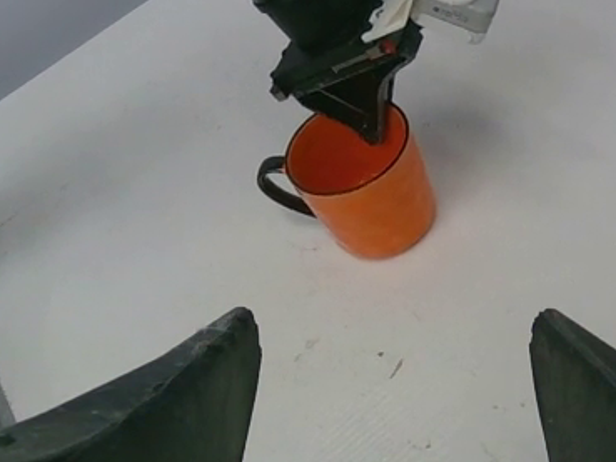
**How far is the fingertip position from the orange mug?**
Approx. 10.8 inches

